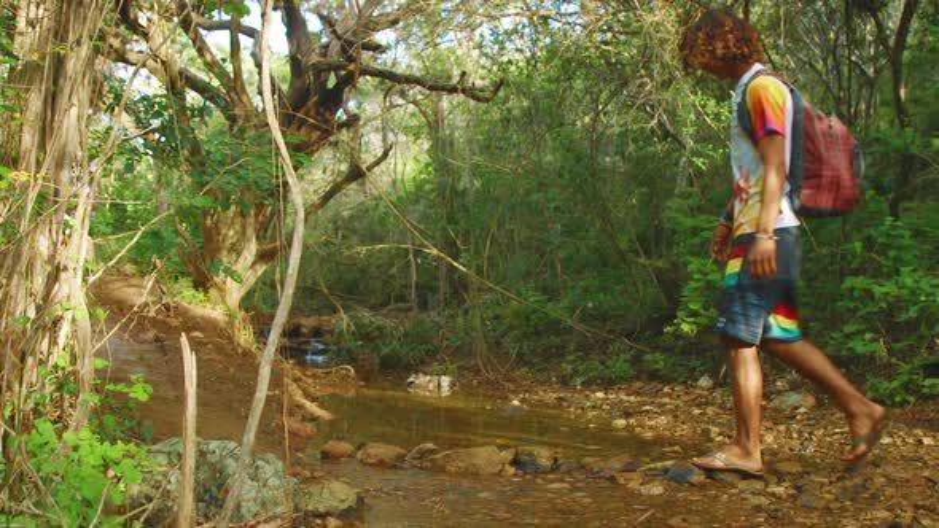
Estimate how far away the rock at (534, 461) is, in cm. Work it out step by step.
Endpoints: (512, 459), (557, 459)
True size ≈ 23.6 cm
Size in pixels = 557 - 512 = 45 px
Focal length ≈ 860 px
Depth = focal length · true size / size in pixels = 860 · 23.6 / 45 = 451.0 cm
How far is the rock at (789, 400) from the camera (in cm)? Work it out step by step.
Endpoints: (768, 403), (815, 398)
True size ≈ 34.0 cm
Size in pixels = √((815 - 768)² + (403 - 398)²) = 47 px
Depth = focal length · true size / size in pixels = 860 · 34.0 / 47 = 622.1 cm
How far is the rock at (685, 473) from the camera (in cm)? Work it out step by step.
Endpoints: (664, 475), (706, 478)
True size ≈ 18.9 cm
Size in pixels = √((706 - 664)² + (478 - 475)²) = 42 px
Depth = focal length · true size / size in pixels = 860 · 18.9 / 42 = 387.0 cm
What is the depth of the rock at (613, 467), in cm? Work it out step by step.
Endpoints: (584, 468), (636, 464)
True size ≈ 26.4 cm
Size in pixels = √((636 - 584)² + (468 - 464)²) = 52 px
Depth = focal length · true size / size in pixels = 860 · 26.4 / 52 = 436.6 cm
